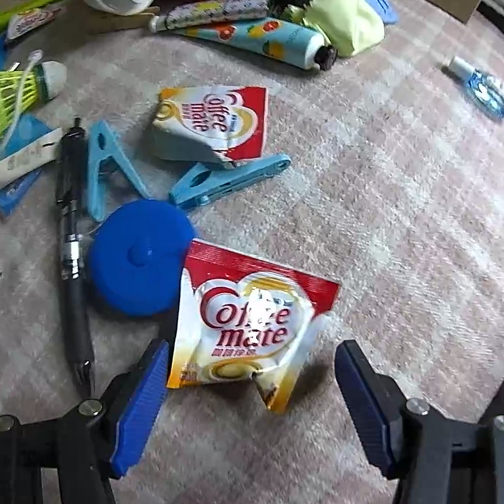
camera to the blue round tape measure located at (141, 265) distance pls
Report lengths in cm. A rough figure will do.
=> 12 centimeters
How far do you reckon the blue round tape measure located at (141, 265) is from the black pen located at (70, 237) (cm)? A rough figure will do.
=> 4 centimeters
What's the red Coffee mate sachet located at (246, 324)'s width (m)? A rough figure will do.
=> 0.05 meters
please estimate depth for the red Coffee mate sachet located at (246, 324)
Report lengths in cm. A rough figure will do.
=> 11 centimeters
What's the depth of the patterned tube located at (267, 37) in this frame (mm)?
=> 146 millimeters
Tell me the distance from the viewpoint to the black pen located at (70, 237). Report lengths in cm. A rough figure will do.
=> 13 centimeters
